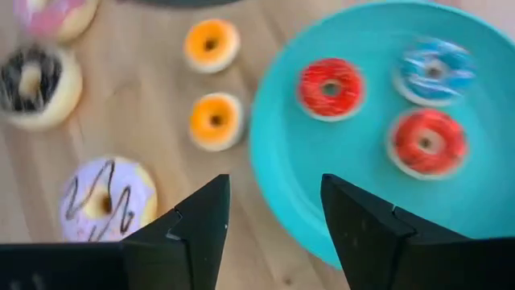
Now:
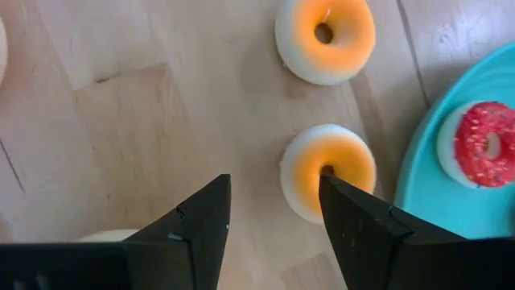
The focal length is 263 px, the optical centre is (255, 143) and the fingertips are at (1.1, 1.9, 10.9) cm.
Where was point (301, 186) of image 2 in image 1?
[195, 128]
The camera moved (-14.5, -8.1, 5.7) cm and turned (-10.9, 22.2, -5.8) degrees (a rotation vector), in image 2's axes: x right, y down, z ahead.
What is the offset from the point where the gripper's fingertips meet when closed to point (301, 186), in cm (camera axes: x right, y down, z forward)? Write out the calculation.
Match in image 1: (195, 128)
Lens distortion: small
Without the rotation = (195, 128) rotated by (10.9, -22.2, 5.8) degrees = (71, 54)
Disparity in x = 71 - 301 = -230 px
Pixels from centre = 71 - 255 = -184 px
Depth = (focal length * move right - pixels from centre * move ahead) / disparity = (263 * (-14.5) - (-184) * 5.7) / (-230) = (-3813.5 - (-1048.8)) / (-230) = -2764.7 / (-230) = 12.0 cm
Right of the camera = (x - centre x) * depth / focal length = (301 - 255) * 12.0 / 263 = 2.1 cm
Down from the camera = (y - centre y) * depth / focal length = (186 - 143) * 12.0 / 263 = 2.0 cm
Offset = (right, down, depth) - fingertips = (2.1, 2.0, 12.0) - (1.1, 1.9, 10.9) = (1.0, 0.1, 1.1) cm
Is that point where the fingertips would close? maybe
